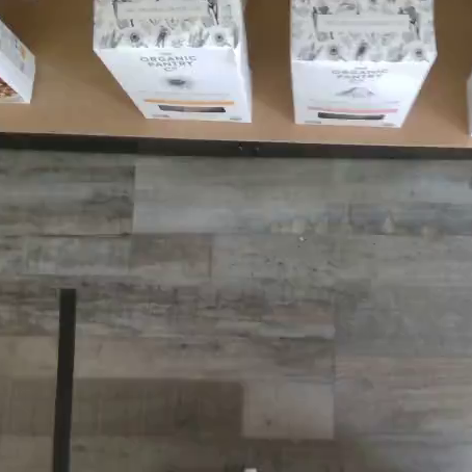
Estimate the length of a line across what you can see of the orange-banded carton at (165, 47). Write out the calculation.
Actual span ≈ 12.7 cm
Edge pixels: (94, 47), (244, 47)
Apparent span = 244 - 94 = 150 px
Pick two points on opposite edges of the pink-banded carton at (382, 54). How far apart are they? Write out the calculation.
Actual span ≈ 12.1 cm
Edge pixels: (292, 52), (436, 56)
Apparent span = sqrt((436 - 292)^2 + (56 - 52)^2) = 144 px
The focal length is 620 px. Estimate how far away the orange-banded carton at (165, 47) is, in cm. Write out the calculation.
Depth = focal length * actual span / apparent span = 620 * 12.7 / 150 = 52.5 cm
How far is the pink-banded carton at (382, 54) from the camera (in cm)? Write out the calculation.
Depth = focal length * actual span / apparent span = 620 * 12.1 / 144 = 52.1 cm
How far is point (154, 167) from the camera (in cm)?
77.5
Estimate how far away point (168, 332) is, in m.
0.743
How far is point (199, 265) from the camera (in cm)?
75.5
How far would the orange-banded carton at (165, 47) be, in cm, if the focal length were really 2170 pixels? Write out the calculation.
Depth = focal length * actual span / apparent span = 2170 * 12.7 / 150 = 183.7 cm
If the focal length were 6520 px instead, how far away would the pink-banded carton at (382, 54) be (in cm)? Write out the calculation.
Depth = focal length * actual span / apparent span = 6520 * 12.1 / 144 = 547.9 cm
